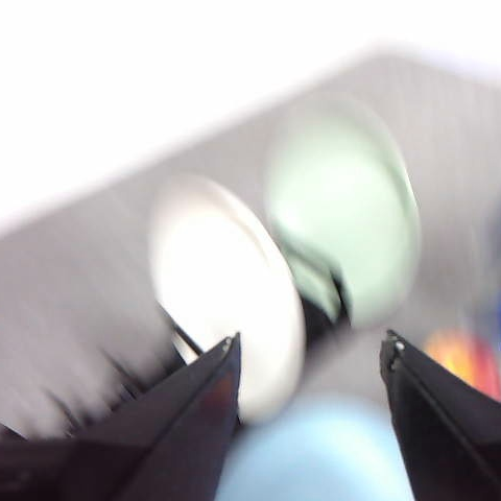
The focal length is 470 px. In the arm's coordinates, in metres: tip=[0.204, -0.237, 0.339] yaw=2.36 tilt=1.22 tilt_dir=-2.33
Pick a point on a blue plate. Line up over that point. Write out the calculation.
Blue plate: pixel (315, 454)
Going straight down, the gripper lands: below the picture
Offset right in the picture ≈ -0.025 m
Offset up in the picture ≈ 0.134 m
Picture right, in the arm's axes = (cos(yaw), sin(yaw)) = (cos(2.36), sin(2.36)) = (-0.710, 0.704)
Picture up, in the arm's axes = (-sin(yaw), cos(yaw)) = (-0.704, -0.710)
Move = offset right * picture right + offset up * picture up = -0.025 * (-0.710, 0.704) + 0.134 * (-0.704, -0.710) = (-0.077, -0.113) m
Goal = tip + move = (0.204, -0.237) + (-0.077, -0.113) = (0.127, -0.350) m
Distance to move = sqrt((-0.077)^2 + (-0.113)^2) = 0.137 m
Already lined up (within 0.02 m)? 0.137 >= 0.02, so no
